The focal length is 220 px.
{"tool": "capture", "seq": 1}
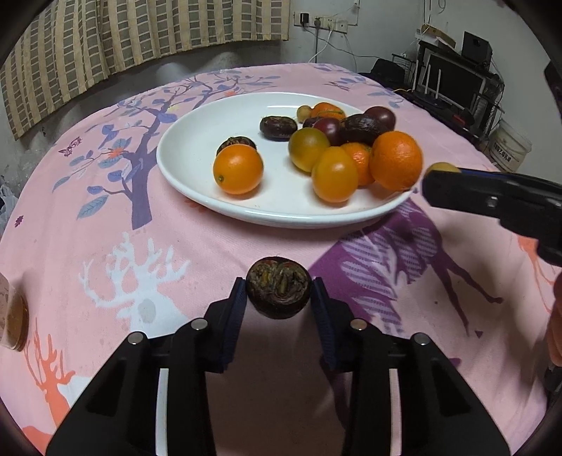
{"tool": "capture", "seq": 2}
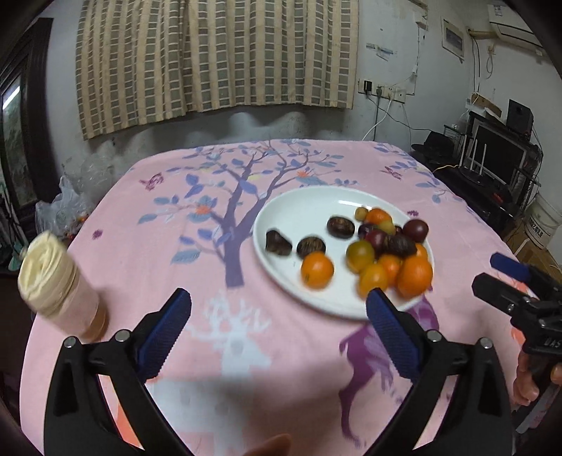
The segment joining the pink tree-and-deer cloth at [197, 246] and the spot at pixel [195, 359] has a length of 167mm.
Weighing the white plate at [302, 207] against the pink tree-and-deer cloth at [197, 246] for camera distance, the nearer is the pink tree-and-deer cloth.
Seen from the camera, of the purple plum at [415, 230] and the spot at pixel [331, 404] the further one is the purple plum at [415, 230].
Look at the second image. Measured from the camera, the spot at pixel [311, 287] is 235mm away.
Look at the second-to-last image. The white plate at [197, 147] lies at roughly 207mm from the camera.
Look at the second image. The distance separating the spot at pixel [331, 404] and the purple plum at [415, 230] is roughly 245mm.
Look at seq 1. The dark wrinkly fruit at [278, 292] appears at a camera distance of 109mm.
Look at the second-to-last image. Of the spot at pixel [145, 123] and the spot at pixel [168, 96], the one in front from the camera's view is the spot at pixel [145, 123].
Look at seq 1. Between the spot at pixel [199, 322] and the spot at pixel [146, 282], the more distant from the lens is the spot at pixel [146, 282].
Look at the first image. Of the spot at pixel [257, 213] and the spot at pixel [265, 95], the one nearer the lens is the spot at pixel [257, 213].
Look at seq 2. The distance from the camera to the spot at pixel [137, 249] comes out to 282mm.
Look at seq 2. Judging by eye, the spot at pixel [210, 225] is 335mm from the camera.
